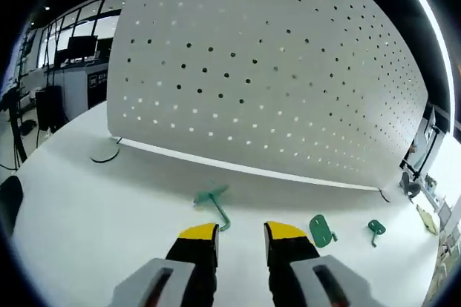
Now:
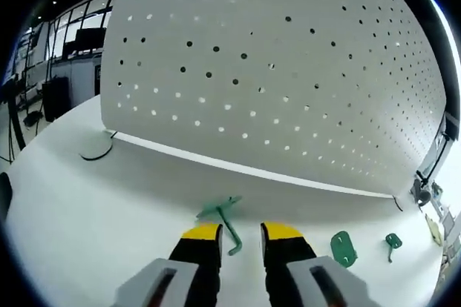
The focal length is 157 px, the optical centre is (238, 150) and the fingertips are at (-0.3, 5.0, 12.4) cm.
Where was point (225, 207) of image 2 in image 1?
[217, 194]
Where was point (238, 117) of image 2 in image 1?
[226, 123]
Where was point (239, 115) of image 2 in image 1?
[226, 121]
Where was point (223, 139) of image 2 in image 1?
[212, 141]
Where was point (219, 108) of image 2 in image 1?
[210, 117]
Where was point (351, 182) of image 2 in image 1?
[337, 176]
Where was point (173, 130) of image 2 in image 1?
[171, 135]
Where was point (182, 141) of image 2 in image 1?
[180, 144]
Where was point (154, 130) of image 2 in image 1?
[155, 136]
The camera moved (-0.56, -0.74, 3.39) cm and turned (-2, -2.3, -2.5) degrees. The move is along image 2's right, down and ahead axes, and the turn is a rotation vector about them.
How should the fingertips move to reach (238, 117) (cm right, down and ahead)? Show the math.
Same point in image 1: (226, 123)
Lens distortion: small
Without the rotation = (226, 123) rotated by (2, 2.3, 2.5) degrees = (234, 117)
Disparity in x = 234 - 238 = -4 px, too small to triangulate
Depth by eye ≈ 15.6 cm
Right of the camera = (x - centre x) * depth / focal length = (238 - 238) * 15.6 / 157 = 0.0 cm
Down from the camera = (y - centre y) * depth / focal length = (117 - 150) * 15.6 / 157 = -3.3 cm
From the fingertips = (right, down, depth) - fingertips = (0.0, -3.3, 15.6) - (-0.3, 5.0, 12.4) = (0.3, -8.3, 3.2) cm
Is that point where the fingertips would close? no
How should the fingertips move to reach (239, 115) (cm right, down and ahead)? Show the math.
Same point in image 1: (226, 121)
Lens distortion: small
Without the rotation = (226, 121) rotated by (2, 2.3, 2.5) degrees = (234, 115)
Disparity in x = 234 - 239 = -5 px, too small to triangulate
Depth by eye ≈ 15.4 cm
Right of the camera = (x - centre x) * depth / focal length = (239 - 238) * 15.4 / 157 = 0.1 cm
Down from the camera = (y - centre y) * depth / focal length = (115 - 150) * 15.4 / 157 = -3.4 cm
From the fingertips = (right, down, depth) - fingertips = (0.1, -3.4, 15.4) - (-0.3, 5.0, 12.4) = (0.4, -8.4, 3.0) cm
Is that point where the fingertips would close? no
